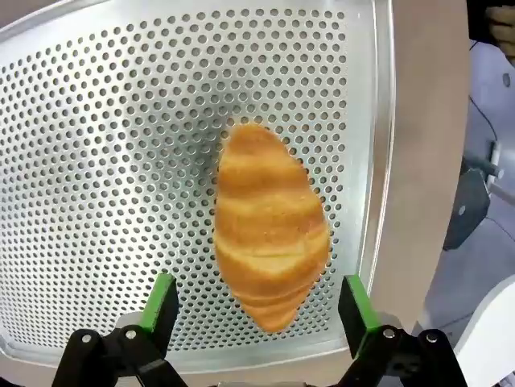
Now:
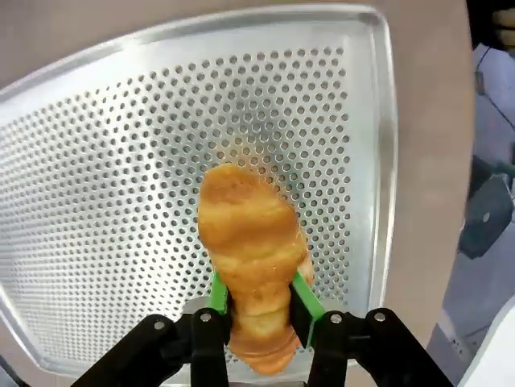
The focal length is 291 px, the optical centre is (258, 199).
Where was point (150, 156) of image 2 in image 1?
[131, 112]
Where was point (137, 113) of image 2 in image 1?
[122, 64]
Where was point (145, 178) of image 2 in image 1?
[124, 137]
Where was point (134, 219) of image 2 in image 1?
[110, 183]
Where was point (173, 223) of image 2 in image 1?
[152, 188]
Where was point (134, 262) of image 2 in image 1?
[108, 232]
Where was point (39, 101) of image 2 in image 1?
[18, 52]
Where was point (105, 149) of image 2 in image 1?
[83, 104]
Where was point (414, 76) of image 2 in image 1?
[413, 48]
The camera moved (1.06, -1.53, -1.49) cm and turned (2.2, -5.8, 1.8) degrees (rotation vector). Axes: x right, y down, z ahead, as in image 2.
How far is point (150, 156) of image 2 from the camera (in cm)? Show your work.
Same point in image 1: (131, 112)
Lens distortion: too large to triangulate
Depth by eye ≈ 17.9 cm
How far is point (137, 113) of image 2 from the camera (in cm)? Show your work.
Same point in image 1: (122, 64)
Lens distortion: too large to triangulate
Depth by eye ≈ 16.6 cm
